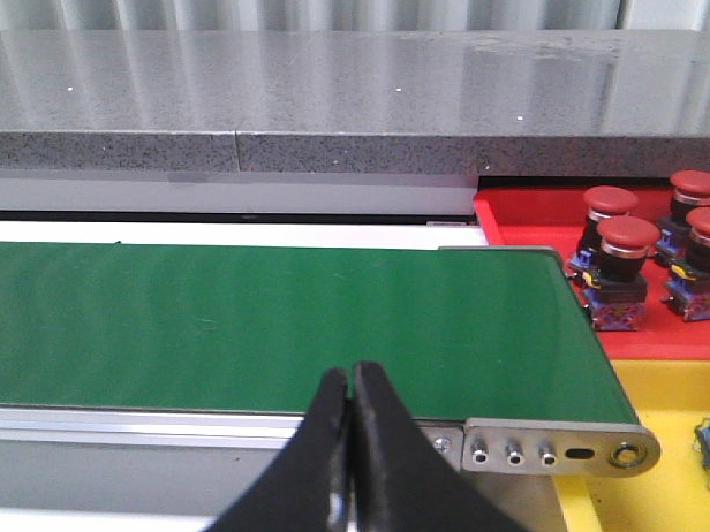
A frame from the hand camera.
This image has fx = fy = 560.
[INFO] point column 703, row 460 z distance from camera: 28 cm.
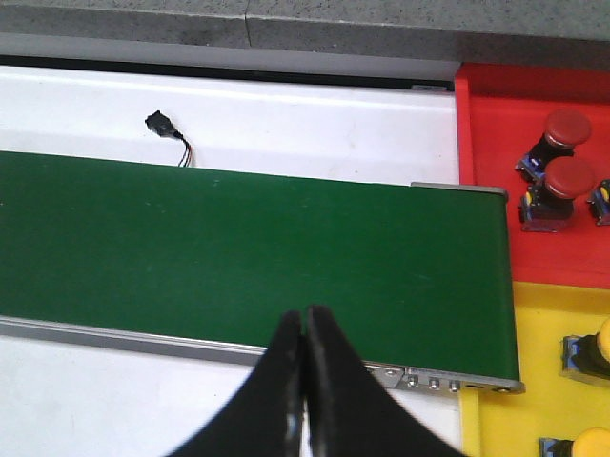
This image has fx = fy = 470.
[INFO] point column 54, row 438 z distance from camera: 37 cm.
